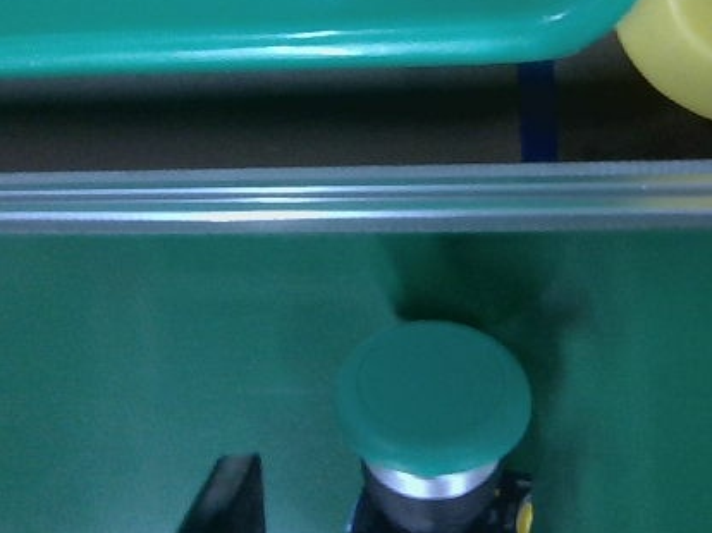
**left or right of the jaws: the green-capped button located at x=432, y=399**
left

